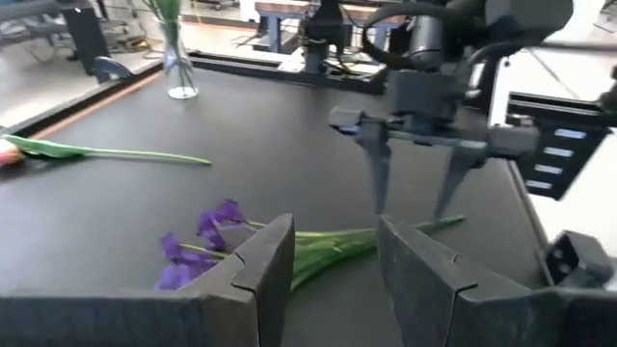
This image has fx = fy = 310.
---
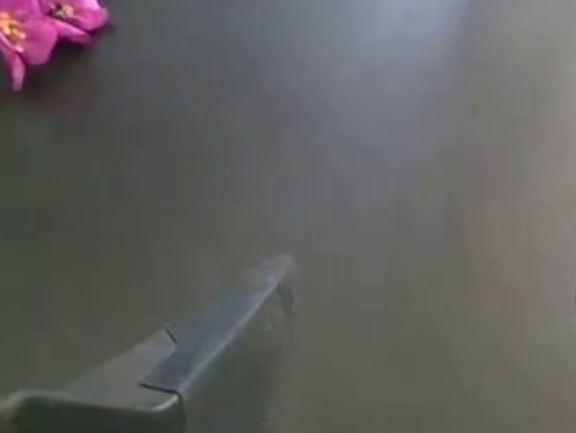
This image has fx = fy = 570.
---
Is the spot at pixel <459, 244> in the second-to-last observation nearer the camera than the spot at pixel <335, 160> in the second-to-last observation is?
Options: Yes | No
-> Yes
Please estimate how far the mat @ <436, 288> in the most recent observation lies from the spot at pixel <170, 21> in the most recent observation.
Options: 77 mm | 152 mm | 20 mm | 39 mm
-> 152 mm
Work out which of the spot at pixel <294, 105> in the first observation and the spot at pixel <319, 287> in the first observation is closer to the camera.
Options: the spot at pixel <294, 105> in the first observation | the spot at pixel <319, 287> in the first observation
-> the spot at pixel <319, 287> in the first observation
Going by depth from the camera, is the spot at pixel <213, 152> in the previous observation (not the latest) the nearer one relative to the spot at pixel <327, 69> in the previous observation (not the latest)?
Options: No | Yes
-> Yes
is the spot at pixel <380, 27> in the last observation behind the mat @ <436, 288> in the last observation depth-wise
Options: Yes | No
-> Yes
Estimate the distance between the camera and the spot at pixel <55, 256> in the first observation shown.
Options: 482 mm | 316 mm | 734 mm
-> 316 mm
